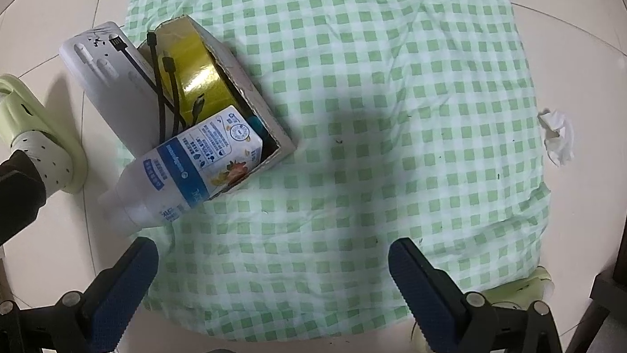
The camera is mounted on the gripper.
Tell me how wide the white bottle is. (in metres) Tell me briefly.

0.049 metres wide.

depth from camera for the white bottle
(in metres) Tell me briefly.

Roughly 0.182 metres from the viewpoint.

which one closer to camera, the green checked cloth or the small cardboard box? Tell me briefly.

The small cardboard box is closest.

